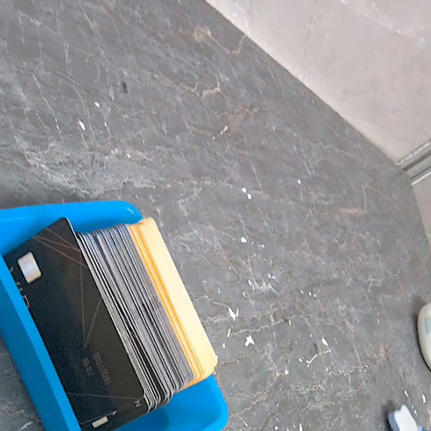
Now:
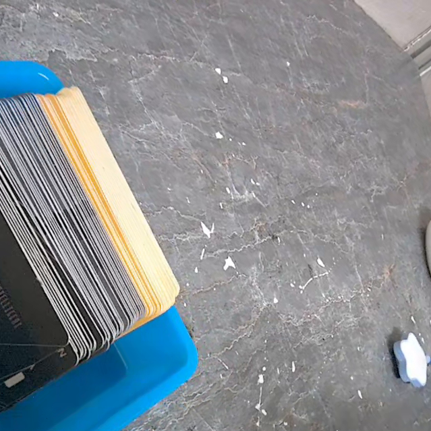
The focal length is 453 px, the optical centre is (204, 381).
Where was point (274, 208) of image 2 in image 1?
[286, 297]
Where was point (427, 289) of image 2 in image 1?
[419, 368]
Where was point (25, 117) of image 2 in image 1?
[120, 240]
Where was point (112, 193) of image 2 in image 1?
[173, 291]
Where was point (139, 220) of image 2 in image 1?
[191, 310]
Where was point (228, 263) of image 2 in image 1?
[249, 340]
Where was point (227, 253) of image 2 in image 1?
[248, 332]
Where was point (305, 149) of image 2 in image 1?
[313, 249]
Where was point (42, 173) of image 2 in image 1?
[128, 278]
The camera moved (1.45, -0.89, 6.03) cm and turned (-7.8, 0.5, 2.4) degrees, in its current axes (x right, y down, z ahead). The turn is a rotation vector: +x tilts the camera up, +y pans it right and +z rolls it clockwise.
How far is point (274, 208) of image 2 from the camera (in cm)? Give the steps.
Same point in image 1: (286, 297)
Lens distortion: small, but non-square pixels can throw off triangulation
Estimated depth ≈ 34.3 cm
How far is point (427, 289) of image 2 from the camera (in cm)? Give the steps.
Same point in image 1: (419, 368)
Lens distortion: small, but non-square pixels can throw off triangulation
Estimated depth ≈ 51.6 cm
